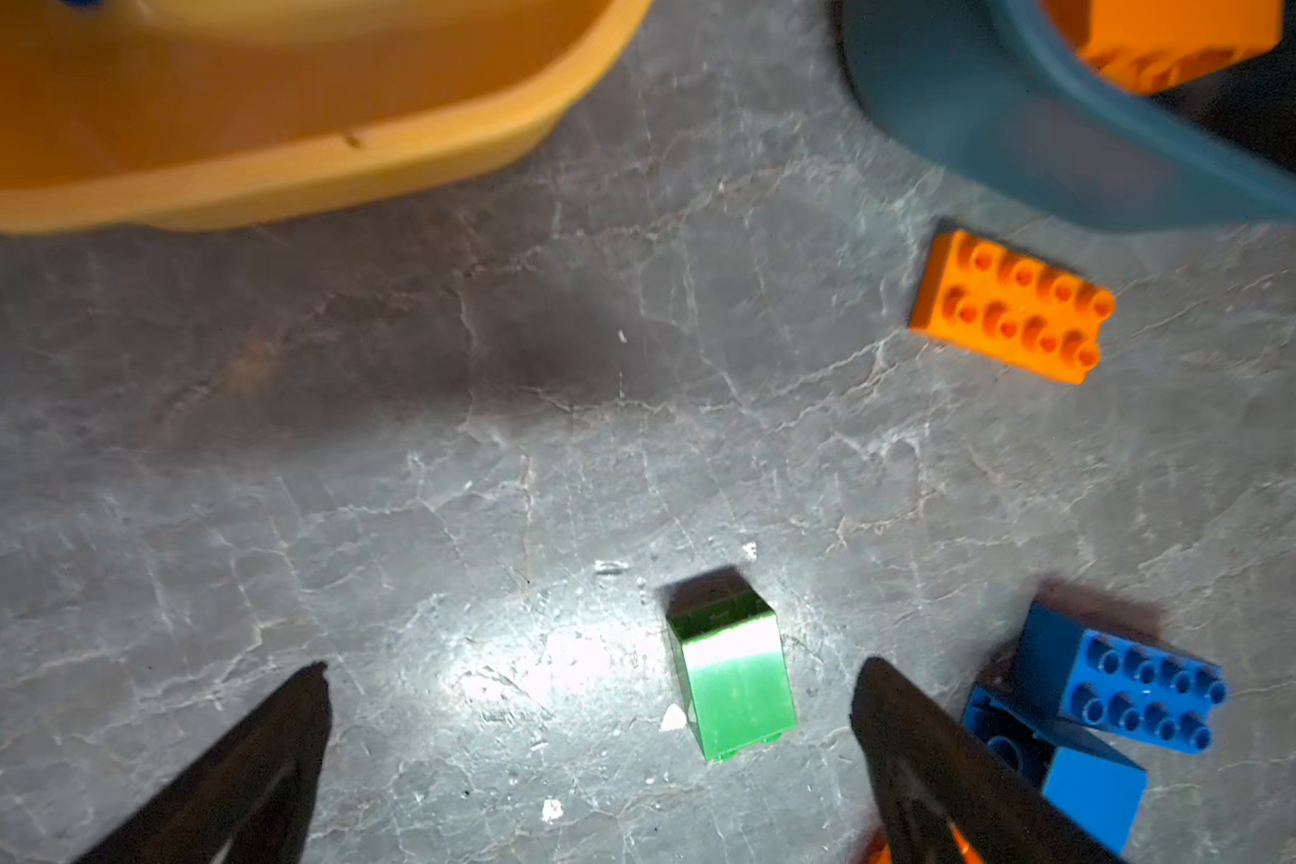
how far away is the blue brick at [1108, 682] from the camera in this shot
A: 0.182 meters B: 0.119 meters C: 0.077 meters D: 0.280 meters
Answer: A
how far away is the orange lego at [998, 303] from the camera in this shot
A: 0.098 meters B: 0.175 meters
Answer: B
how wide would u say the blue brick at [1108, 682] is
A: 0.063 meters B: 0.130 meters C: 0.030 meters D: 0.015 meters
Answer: C
